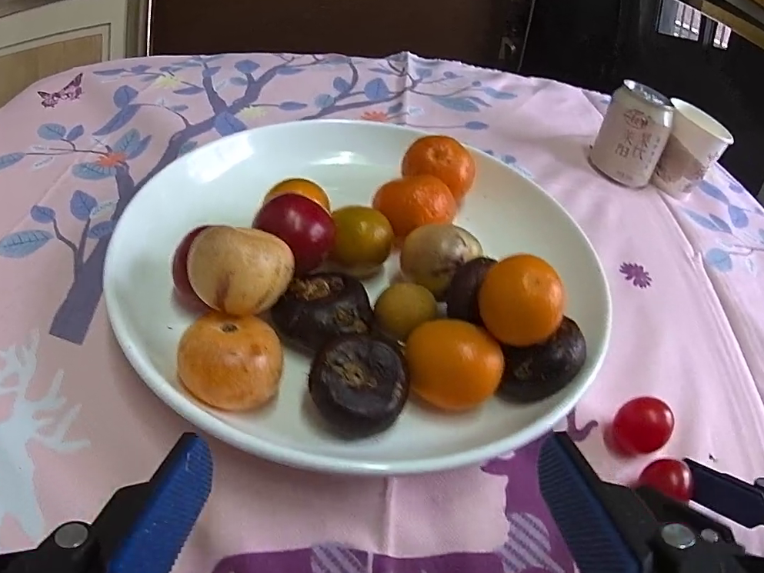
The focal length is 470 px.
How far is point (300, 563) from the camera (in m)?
0.156
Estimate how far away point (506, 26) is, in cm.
94.7
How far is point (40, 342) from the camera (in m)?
0.197
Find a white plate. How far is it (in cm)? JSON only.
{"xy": [505, 240], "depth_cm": 28.4}
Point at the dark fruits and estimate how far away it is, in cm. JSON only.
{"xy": [358, 382], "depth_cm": 17.3}
